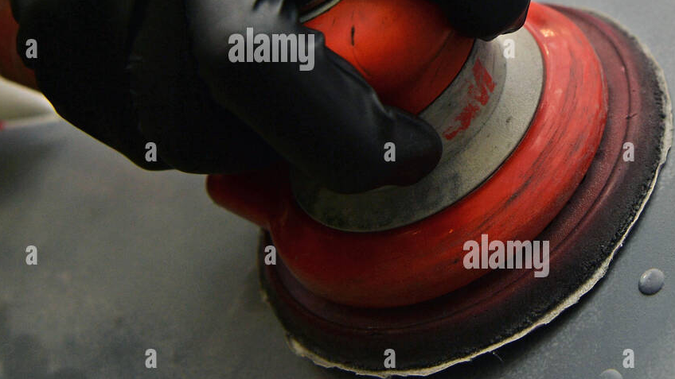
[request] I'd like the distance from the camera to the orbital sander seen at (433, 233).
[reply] About 0.42 m
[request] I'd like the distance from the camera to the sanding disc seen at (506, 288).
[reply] About 0.42 m
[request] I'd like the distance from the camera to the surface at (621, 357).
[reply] About 0.39 m
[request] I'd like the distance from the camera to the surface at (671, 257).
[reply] About 0.41 m
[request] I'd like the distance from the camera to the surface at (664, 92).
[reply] About 0.45 m
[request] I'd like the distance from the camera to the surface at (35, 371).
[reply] About 0.49 m
